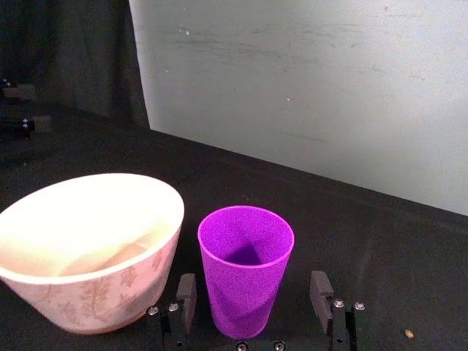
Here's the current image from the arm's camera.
Is the cup more than 4 centimeters wide, edge to edge? Format: JSON
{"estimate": true}
how long the cup in real life
Give it in cm. Format: JSON
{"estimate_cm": 9}
In this picture, how far from the camera is the cup (cm)? Format: JSON
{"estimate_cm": 16}
